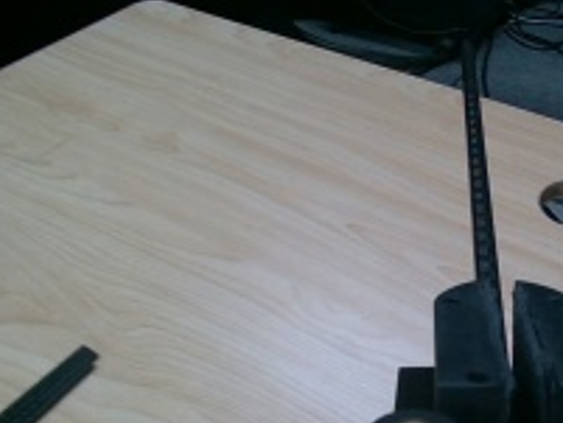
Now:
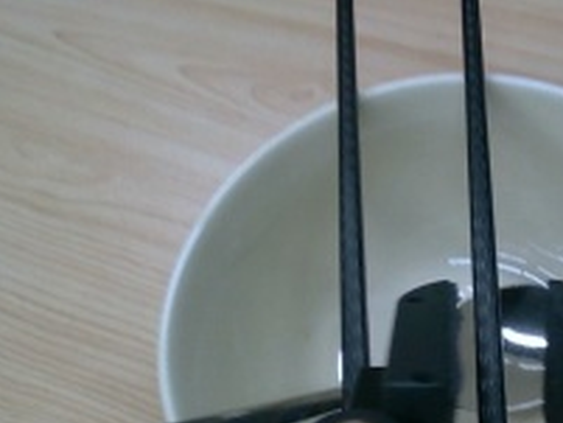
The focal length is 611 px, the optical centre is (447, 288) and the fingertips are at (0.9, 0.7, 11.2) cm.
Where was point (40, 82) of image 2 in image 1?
[340, 259]
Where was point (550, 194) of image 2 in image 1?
out of view
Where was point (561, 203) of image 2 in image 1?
out of view
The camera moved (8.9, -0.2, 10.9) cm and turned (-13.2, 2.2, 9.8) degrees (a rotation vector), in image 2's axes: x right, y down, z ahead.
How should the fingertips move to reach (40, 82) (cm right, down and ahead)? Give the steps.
Same point in image 1: (340, 259)
Lens distortion: small
Corrected for the turn = (340, 259) rotated by (13.2, -2.2, -9.8) degrees = (296, 136)
Shift in x = 296 − 40 = 256 px
Pixels from centre = 296 − 447 = -151 px
Depth = (focal length × move right − pixels from centre × move ahead) ÷ shift = (611 × 8.9 − (-151) × 10.9) ÷ 256 = (5437.9 − (-1645.9)) ÷ 256 = 7083.8 ÷ 256 = 27.7 cm
Right of the camera ≈ -18.6 cm
Down from the camera ≈ -9.4 cm
From the fingertips = (right, down, depth) − fingertips = (-18.6, -9.4, 27.7) − (0.9, 0.7, 11.2) = (-19.5, -10.1, 16.5) cm
Between the fingers? no
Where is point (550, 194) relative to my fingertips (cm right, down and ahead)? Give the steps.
Same point in image 1: out of view, so can't triangulate
Estimated depth ≈ 16.4 cm
Right of the camera = (x − centre x) × depth ÷ focal length = (550 − 447) × 16.4 ÷ 611 = 2.8 cm
Down from the camera = (y − centre y) × depth ÷ focal length = (194 − 288) × 16.4 ÷ 611 = -2.5 cm
From the fingertips = (right, down, depth) − fingertips = (2.8, -2.5, 16.4) − (0.9, 0.7, 11.2) = (1.9, -3.2, 5.2) cm
Between the fingers? no
